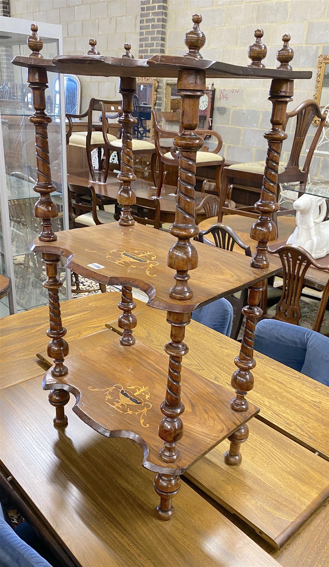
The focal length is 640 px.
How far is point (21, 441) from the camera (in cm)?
155.6
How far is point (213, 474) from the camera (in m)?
1.50
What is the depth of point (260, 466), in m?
1.52
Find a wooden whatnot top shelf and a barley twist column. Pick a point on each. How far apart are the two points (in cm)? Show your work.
Wooden whatnot top shelf: pixel (153, 66), depth ≈ 112.2 cm
Barley twist column: pixel (187, 168), depth ≈ 114.4 cm
Difference across the image ≈ 18.5 cm
Depth difference = 114.4 − 112.2 = 2.2 cm
Straight-line distance = √(difference across the image² + depth difference²) = √(18.5² + 2.2²) = 18.6 cm
